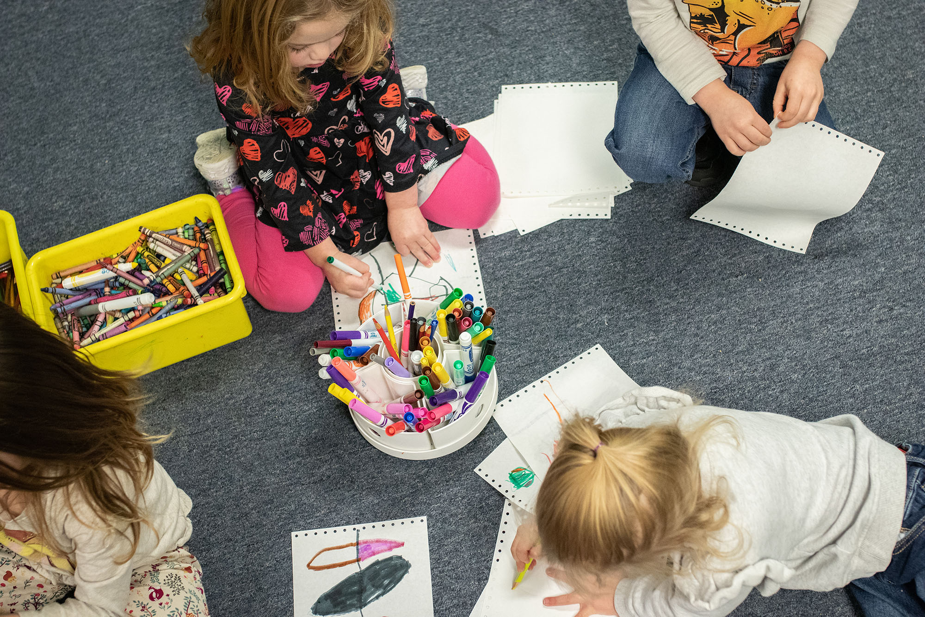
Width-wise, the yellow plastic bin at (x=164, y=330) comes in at 34.6 centimetres.
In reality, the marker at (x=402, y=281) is 1.2 centimetres wide.
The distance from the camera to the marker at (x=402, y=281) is 143.7 centimetres.
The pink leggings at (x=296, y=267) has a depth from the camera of 158.1 centimetres.
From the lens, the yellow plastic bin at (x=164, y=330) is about 149.3 centimetres away.
